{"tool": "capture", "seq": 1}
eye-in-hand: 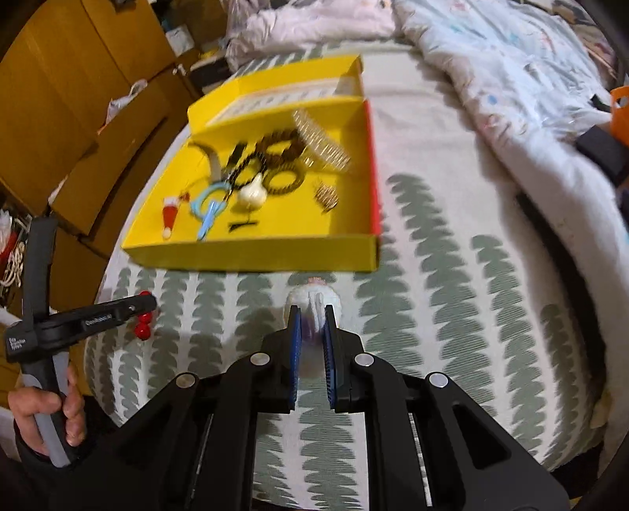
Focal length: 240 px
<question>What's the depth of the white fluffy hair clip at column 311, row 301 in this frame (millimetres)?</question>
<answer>114 millimetres from the camera.</answer>
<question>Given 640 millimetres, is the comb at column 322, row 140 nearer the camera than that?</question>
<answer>Yes.</answer>
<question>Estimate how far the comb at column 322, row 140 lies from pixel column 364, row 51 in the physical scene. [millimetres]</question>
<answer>It comes to 568 millimetres.</answer>
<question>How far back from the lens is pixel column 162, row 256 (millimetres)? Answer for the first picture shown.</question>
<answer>262 millimetres from the camera.</answer>
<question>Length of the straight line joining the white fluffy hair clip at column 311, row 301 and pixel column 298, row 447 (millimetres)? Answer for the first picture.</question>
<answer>159 millimetres or so.</answer>
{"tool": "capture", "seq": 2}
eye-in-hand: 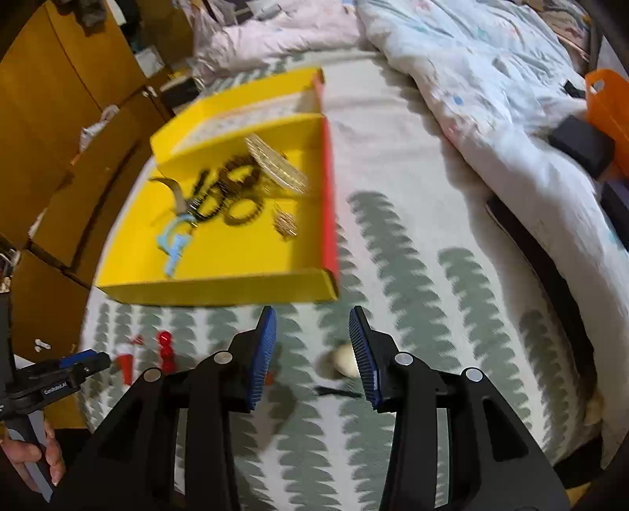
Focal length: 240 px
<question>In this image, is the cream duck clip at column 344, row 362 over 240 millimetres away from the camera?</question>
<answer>No.</answer>
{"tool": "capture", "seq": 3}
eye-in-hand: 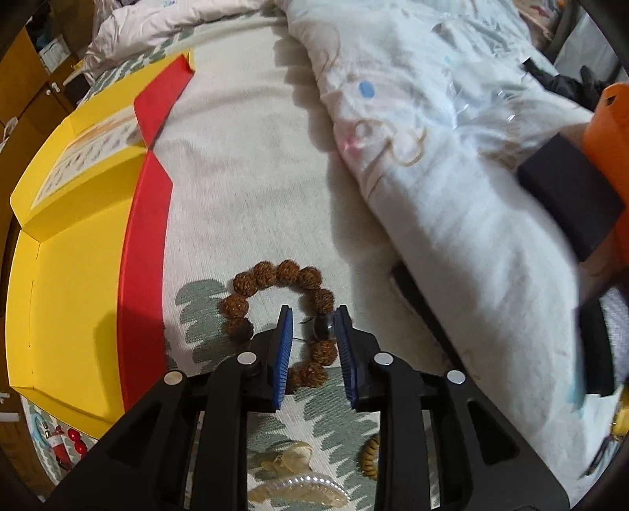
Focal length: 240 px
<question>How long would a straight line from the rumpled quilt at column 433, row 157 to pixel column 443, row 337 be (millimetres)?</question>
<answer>148 millimetres</answer>
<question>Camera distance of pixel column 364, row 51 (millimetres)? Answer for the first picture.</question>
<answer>Approximately 540 millimetres.</answer>
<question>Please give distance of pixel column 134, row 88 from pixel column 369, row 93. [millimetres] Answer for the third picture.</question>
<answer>~417 millimetres</answer>
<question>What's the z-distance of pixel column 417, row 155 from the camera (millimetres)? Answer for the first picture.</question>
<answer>Maybe 289 millimetres.</answer>
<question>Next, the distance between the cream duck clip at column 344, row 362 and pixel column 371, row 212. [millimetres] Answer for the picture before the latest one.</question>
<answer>The distance is about 163 millimetres.</answer>
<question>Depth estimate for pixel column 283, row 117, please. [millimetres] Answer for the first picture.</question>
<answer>That's 347 millimetres.</answer>
